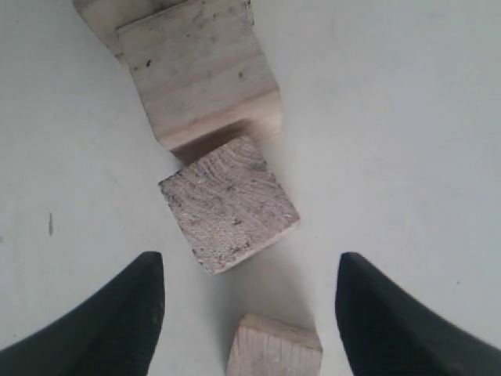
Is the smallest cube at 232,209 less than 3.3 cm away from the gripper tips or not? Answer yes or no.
No
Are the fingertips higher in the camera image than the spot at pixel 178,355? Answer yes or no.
Yes
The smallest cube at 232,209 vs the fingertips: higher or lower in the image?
Higher
